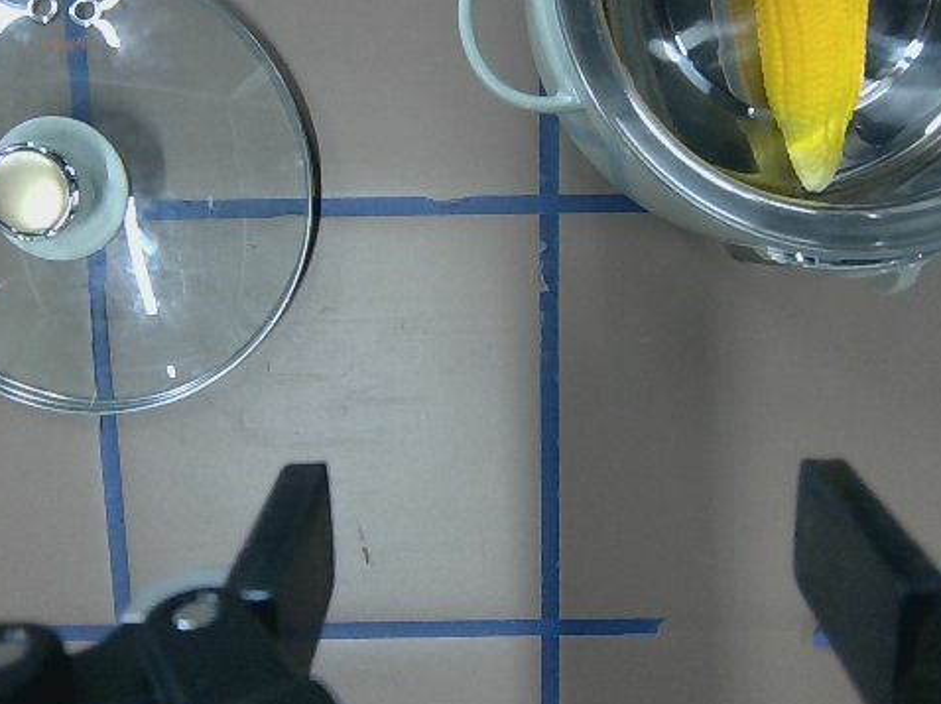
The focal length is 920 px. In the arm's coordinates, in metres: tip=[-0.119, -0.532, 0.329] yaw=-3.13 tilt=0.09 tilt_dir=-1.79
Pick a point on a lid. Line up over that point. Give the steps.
Lid: pixel (91, 193)
Going straight down, the gripper lands at: (523, 271)
Error right in the image ≈ -0.201 m
Error up in the image ≈ 0.045 m
Image right, in the arm's axes = (cos(yaw), sin(yaw)) = (cos(-3.13), sin(-3.13)) = (-1.000, -0.012)
Image up, in the arm's axes = (-sin(yaw), cos(yaw)) = (0.012, -1.000)
Move = error right × image right + error up × image up = -0.201 × (-1.000, -0.012) + 0.045 × (0.012, -1.000) = (0.202, -0.043) m
Goal = tip + move = (-0.119, -0.532) + (0.202, -0.043) = (0.083, -0.575) m
Distance to move = √(0.202² + (-0.043)²) = 0.207 m
Lined up before moving (within 0.02 m)? 0.207 ≥ 0.02, so no
